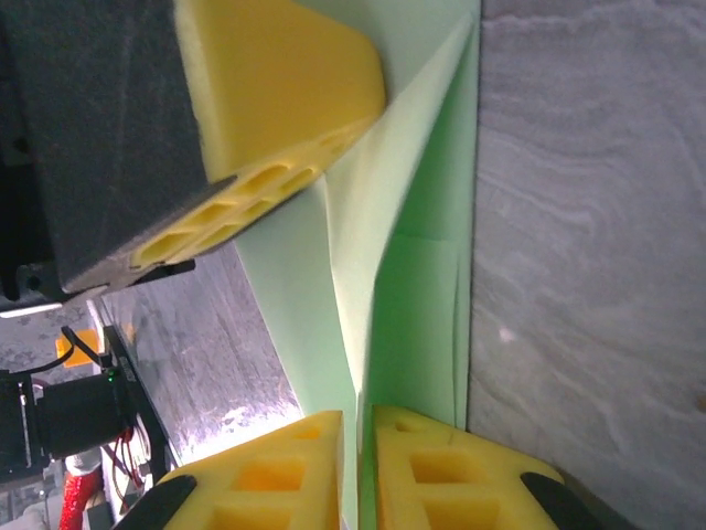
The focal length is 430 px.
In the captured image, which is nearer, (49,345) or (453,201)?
(453,201)

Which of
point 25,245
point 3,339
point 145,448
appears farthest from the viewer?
point 3,339

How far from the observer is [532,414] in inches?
2.82

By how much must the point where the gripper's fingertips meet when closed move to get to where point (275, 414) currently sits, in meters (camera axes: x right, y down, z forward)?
(-0.029, 0.018, 0.060)

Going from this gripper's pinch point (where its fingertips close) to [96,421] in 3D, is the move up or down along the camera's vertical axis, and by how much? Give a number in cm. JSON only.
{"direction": "down", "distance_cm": 9.5}

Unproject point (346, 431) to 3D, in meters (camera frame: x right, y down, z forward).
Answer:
(-0.002, 0.043, 0.111)

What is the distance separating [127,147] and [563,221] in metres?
0.069

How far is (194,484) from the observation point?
6.3 cm

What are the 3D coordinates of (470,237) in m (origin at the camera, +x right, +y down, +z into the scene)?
(0.021, -0.005, 0.077)

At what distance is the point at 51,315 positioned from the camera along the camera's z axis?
61.8 cm

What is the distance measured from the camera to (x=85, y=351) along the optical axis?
434mm

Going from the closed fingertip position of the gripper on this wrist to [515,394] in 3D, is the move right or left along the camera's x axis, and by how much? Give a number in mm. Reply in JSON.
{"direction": "right", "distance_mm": 27}

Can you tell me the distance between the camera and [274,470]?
72 mm

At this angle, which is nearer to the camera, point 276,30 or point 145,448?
point 276,30

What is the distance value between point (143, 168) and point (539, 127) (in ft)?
0.205

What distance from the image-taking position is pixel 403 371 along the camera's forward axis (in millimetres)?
90

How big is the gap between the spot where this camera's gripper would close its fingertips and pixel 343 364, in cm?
2.0

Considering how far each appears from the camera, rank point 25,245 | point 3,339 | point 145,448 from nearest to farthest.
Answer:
point 25,245
point 145,448
point 3,339

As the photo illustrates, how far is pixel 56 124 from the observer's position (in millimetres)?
70

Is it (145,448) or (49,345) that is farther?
(49,345)

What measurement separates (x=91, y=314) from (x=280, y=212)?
22.88 inches

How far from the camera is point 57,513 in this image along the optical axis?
1.093m

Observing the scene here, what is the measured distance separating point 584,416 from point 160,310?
264 millimetres

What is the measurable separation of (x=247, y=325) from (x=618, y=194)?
134mm

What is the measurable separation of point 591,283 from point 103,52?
0.083m

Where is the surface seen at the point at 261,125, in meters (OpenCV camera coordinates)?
(-0.015, -0.023, 0.070)

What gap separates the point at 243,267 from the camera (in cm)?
16.1
